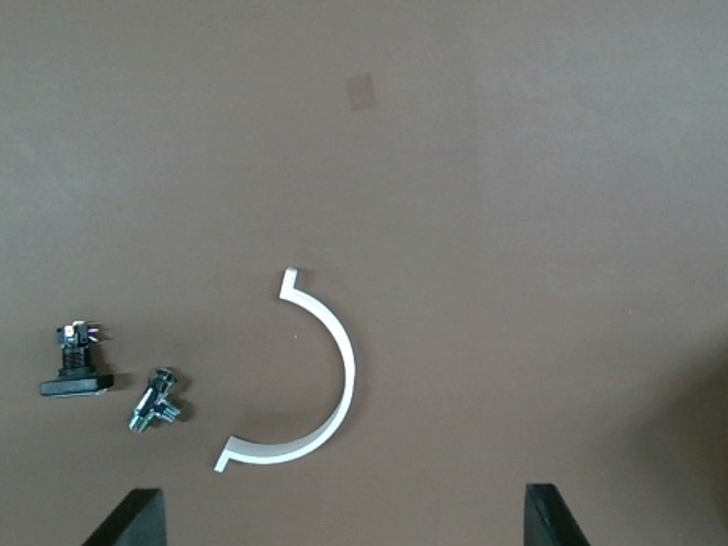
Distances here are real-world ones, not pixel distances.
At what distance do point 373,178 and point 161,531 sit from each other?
41.9cm

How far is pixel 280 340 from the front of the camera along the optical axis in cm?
56.0

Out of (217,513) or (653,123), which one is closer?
(653,123)

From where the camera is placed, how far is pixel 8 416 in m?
0.57

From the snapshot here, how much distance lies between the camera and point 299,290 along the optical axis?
55.3cm

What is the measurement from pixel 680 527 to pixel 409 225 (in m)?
0.40

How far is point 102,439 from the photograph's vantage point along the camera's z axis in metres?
0.57

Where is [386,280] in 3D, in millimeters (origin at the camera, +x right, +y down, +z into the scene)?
(20, 7, 552)

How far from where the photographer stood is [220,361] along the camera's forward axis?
56.4 centimetres

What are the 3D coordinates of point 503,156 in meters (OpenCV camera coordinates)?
(0.124, -0.103, 0.536)

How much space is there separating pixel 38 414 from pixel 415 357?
353 mm

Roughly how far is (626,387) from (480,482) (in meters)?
0.16

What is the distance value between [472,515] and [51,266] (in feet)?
1.49

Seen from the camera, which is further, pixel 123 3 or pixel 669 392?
pixel 669 392

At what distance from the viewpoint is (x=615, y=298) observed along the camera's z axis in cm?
55.0

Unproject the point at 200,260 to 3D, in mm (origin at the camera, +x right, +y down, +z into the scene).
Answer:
(-146, -11, 552)

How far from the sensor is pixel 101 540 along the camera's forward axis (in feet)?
0.41

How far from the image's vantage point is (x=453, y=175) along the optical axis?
21.21 inches

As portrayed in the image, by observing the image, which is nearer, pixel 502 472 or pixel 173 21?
pixel 173 21

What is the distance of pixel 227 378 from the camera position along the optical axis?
1.855ft

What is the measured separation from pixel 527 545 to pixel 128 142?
1.635ft
